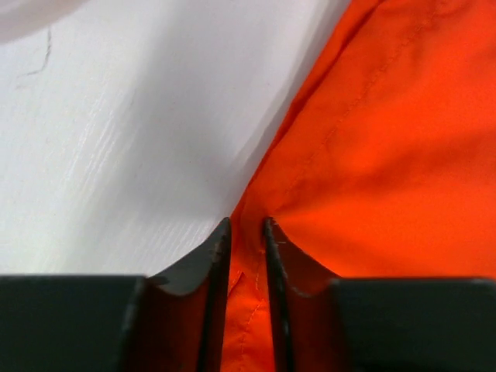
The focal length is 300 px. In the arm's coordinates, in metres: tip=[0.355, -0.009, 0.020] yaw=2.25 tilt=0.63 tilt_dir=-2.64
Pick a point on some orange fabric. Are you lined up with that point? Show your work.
Orange fabric: at (374, 176)
Going straight down, the gripper lands at: (244, 227)
Gap right in the picture ≈ 0.068 m
Gap up in the picture ≈ 0.024 m
Picture right, in the arm's axes = (cos(yaw), sin(yaw)) = (cos(2.25), sin(2.25)) = (-0.628, 0.778)
Picture up, in the arm's axes = (-sin(yaw), cos(yaw)) = (-0.778, -0.628)
Move = gap right * picture right + gap up * picture up = 0.068 * (-0.628, 0.778) + 0.024 * (-0.778, -0.628) = (-0.061, 0.038) m
Goal = tip + move = (0.355, -0.009) + (-0.061, 0.038) = (0.294, 0.029) m
Length of the move = sqrt((-0.061)^2 + 0.038^2) = 0.072 m
Lined up (within 0.02 m)? 0.072 >= 0.02, so no
